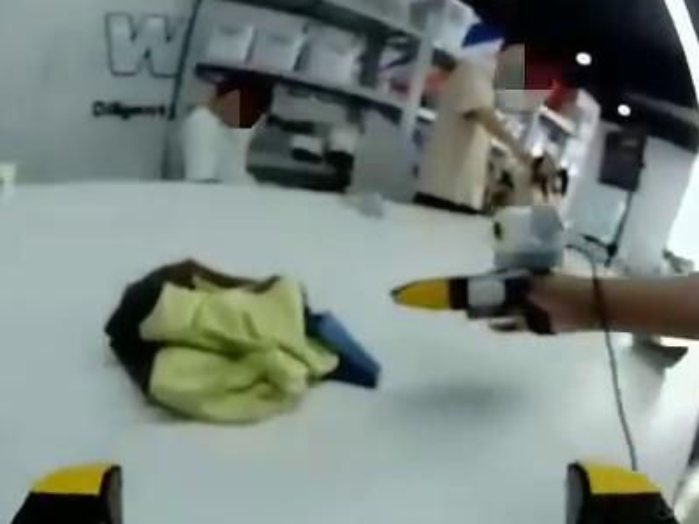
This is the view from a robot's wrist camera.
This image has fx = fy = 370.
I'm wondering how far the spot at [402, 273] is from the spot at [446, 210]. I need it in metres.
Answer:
Looks like 0.961 metres.
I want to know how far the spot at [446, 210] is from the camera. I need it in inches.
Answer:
Its depth is about 61.9 inches.
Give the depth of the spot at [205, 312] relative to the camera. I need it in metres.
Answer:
Somewhere near 0.321 metres.
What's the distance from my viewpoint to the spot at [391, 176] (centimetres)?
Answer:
Maybe 235.2 centimetres.
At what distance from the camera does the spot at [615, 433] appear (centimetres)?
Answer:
Close to 35.7 centimetres.
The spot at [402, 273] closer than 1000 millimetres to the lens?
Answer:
Yes.
